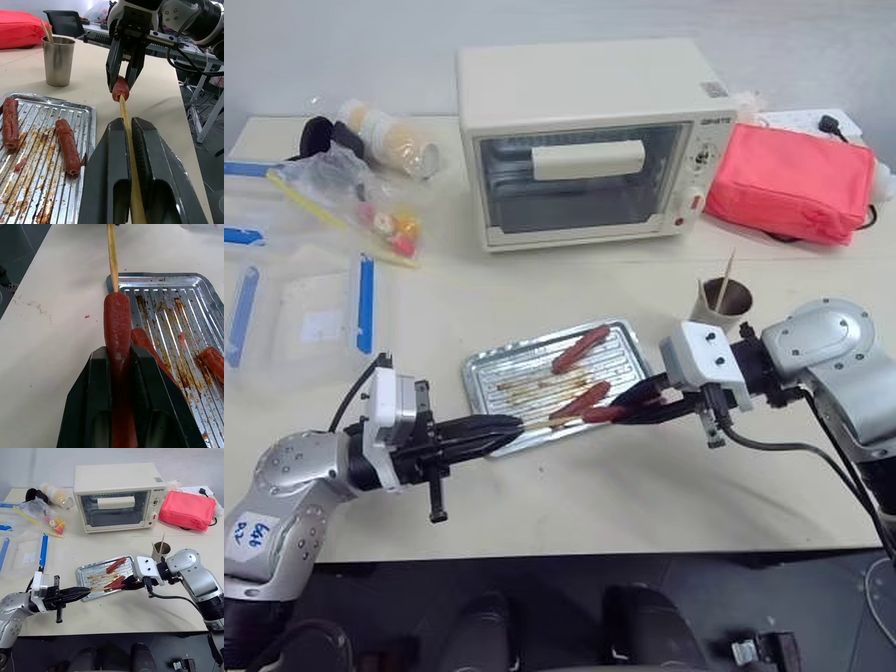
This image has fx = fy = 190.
Can you tell me which is farther away, the cup at pixel [58, 61] or the tray at pixel [87, 122]? -> cup
What's the depth of the spot at [81, 103] in this frame (mm)? Number only. -> 316
Which would the camera see as farther away: the spot at [218, 23] or the spot at [55, 152]? -> spot at [218, 23]
Is the spot at [117, 142] nearer than 120 millimeters to the camera or not? (yes/no) -> yes
Which is the closer of the two, the spot at [221, 53] or the spot at [58, 145]? -> spot at [58, 145]
